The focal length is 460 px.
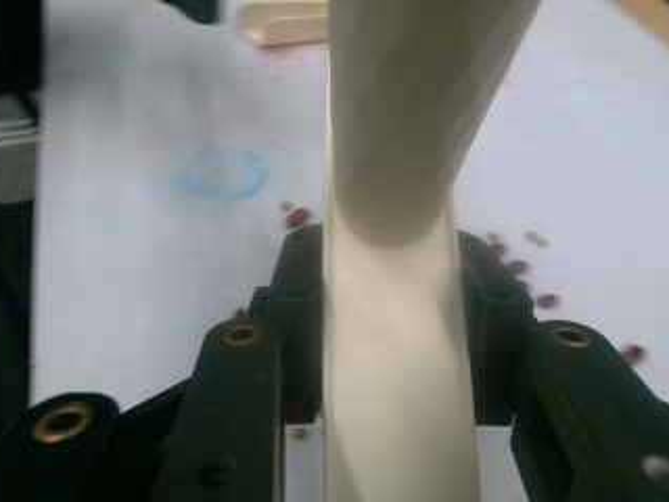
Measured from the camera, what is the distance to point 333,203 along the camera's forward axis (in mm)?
102

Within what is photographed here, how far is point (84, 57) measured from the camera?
1.095 ft

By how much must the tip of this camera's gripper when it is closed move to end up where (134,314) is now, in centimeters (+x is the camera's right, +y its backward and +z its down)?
(-10.8, -11.1, 2.5)

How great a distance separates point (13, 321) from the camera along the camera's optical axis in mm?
272

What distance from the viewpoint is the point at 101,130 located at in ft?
0.959

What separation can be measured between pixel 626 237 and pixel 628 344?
0.072 m

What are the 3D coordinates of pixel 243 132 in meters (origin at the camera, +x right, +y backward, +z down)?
(-0.059, -0.298, -0.077)

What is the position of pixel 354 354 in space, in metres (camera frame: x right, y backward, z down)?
(0.004, -0.082, 0.019)

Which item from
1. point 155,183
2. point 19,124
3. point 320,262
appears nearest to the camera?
point 320,262

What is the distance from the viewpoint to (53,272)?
0.767 feet

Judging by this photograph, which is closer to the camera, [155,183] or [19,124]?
[155,183]

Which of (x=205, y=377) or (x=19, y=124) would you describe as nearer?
(x=205, y=377)

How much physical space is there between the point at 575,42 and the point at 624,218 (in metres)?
0.193

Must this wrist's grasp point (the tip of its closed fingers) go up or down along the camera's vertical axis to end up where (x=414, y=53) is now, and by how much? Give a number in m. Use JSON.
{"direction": "up", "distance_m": 0.033}

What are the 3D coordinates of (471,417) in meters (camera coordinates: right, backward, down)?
(0.023, -0.076, 0.028)

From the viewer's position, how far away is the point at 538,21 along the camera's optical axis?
1.302 ft

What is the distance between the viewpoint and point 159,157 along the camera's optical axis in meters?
0.282

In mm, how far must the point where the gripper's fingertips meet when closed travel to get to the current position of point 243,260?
143

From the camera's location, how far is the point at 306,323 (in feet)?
0.261

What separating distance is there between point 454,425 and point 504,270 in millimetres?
31

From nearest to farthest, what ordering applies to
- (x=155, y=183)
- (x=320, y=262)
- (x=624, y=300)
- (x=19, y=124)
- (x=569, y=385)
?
(x=569, y=385)
(x=320, y=262)
(x=624, y=300)
(x=155, y=183)
(x=19, y=124)

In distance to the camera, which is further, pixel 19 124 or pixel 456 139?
pixel 19 124

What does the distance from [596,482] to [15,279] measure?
0.332 metres

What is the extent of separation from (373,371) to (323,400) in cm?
1.0

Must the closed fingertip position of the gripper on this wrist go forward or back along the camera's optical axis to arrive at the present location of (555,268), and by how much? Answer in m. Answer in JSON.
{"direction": "forward", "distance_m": 0.138}

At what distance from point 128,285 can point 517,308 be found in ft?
0.674

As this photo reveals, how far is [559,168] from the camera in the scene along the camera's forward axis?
29.5 centimetres
